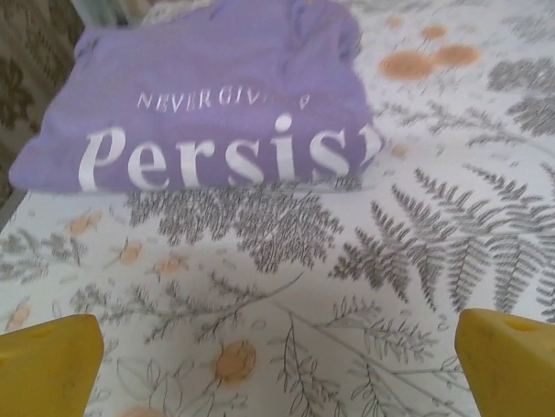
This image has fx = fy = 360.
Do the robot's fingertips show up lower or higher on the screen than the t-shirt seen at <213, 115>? The robot's fingertips are lower in the picture.
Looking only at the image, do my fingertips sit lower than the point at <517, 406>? No.
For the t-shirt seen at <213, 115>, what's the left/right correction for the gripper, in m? Probably 0.038 m left.
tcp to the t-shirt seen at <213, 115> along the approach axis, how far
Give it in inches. Approx. 6.0 in.
